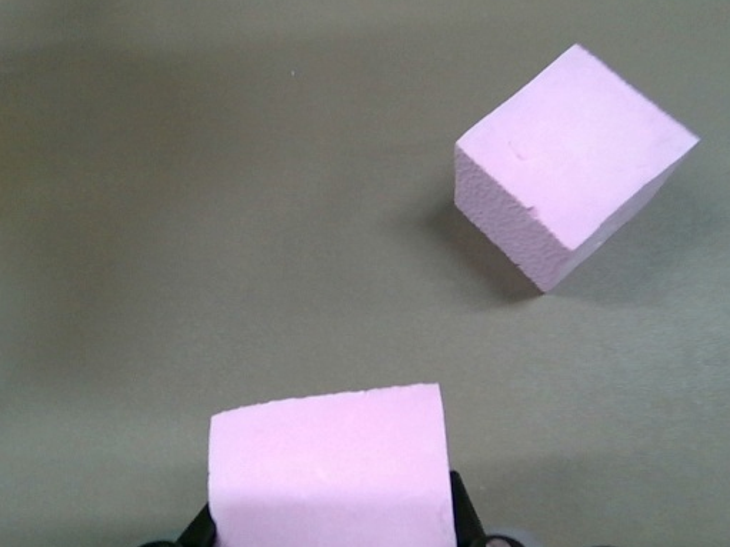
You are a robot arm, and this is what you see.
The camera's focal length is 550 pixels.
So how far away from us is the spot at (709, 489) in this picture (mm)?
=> 211 mm.
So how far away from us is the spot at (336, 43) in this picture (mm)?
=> 300 mm.
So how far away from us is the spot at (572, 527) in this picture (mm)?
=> 215 mm.
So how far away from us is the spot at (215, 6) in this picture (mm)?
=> 319 mm.
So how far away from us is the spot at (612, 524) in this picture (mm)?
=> 213 mm.
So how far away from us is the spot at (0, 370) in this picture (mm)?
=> 272 mm.
